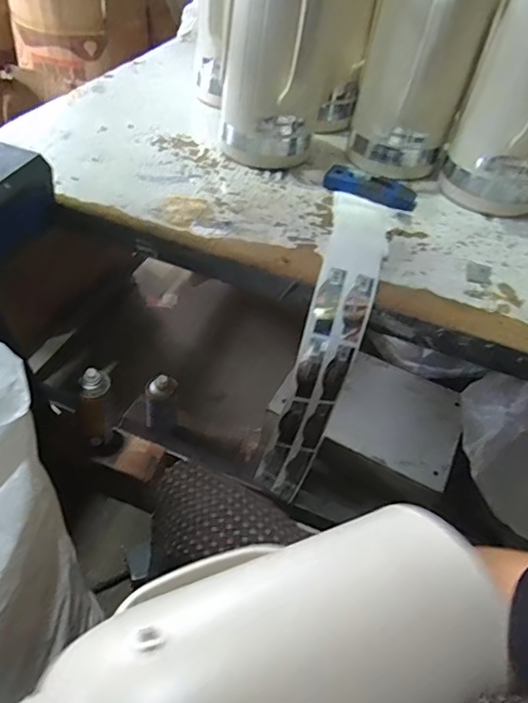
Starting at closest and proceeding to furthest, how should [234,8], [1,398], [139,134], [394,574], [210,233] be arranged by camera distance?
[394,574] → [1,398] → [210,233] → [234,8] → [139,134]

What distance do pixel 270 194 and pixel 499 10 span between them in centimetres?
38.6

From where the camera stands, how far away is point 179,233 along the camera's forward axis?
67.4 cm

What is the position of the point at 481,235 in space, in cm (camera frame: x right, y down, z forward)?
(30.5, -16.4, 77.6)

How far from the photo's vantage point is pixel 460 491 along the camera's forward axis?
1.055m

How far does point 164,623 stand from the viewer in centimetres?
33.1

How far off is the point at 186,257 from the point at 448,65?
49.5 cm

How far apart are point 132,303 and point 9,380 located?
107.0cm

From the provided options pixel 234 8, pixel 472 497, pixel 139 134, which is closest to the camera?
pixel 234 8

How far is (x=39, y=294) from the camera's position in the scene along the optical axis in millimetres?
1383

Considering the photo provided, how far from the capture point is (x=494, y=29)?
0.787 meters

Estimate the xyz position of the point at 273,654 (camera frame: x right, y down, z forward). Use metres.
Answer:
(0.005, 0.204, 0.349)

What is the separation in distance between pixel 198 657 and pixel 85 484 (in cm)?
70.7

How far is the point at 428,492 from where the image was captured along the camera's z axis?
3.494 feet

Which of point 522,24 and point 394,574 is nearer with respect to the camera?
point 394,574

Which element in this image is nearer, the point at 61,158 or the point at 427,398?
the point at 61,158

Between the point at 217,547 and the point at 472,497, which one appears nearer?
the point at 217,547

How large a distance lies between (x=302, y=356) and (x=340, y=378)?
59mm

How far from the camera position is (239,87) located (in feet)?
2.544

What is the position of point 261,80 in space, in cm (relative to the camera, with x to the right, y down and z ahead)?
(-0.6, -38.4, 74.7)

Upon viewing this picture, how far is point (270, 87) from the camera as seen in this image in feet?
2.453

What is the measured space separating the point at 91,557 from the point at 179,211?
0.612 metres

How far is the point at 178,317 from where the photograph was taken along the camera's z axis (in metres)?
1.501
